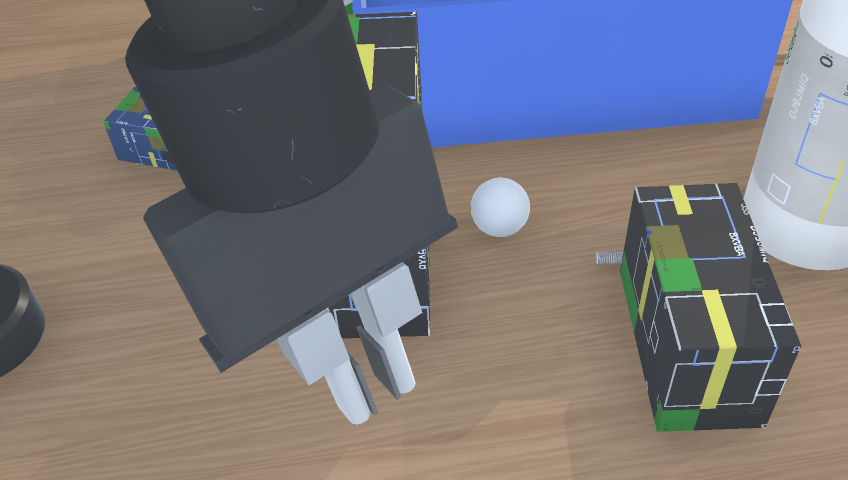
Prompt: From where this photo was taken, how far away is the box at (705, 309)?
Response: about 17.5 inches

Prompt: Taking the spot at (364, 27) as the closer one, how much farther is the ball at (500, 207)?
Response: about 3.2 inches

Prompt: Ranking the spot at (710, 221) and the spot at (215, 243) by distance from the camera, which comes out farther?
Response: the spot at (710, 221)

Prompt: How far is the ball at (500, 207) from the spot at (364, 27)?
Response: about 6.0 inches

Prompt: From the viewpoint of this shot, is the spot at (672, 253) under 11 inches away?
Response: no

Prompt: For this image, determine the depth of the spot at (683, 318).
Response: about 17.4 inches

